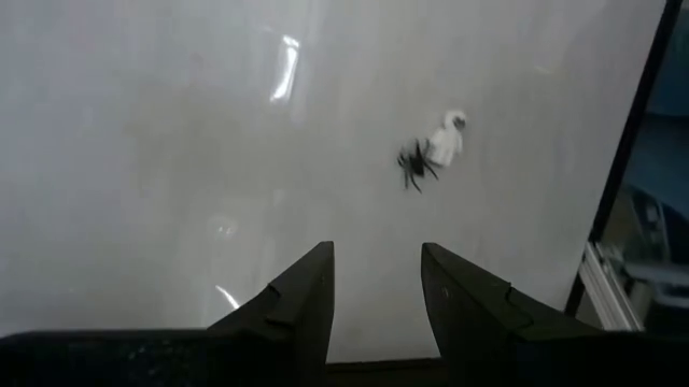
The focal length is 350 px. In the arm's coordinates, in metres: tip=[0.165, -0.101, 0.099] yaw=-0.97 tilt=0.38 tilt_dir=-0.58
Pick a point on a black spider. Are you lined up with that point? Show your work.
Black spider: pixel (412, 165)
Spot straight below the gripper: (302, 195)
Gap right in the image: about 0.072 m
Gap up in the image: about 0.015 m
Image right, in the arm's axes = (cos(yaw), sin(yaw)) = (cos(-0.97), sin(-0.97)) = (0.565, -0.825)
Image up, in the arm's axes = (-sin(yaw), cos(yaw)) = (0.825, 0.565)
Move = gap right * image right + gap up * image up = 0.072 * (0.565, -0.825) + 0.015 * (0.825, 0.565) = (0.053, -0.051) m
Target = tip + move = (0.165, -0.101) + (0.053, -0.051) = (0.218, -0.152) m
Length of the move = sqrt(0.053^2 + (-0.051)^2) = 0.074 m
Lined up (within 0.02 m)? 0.074 >= 0.02, so no
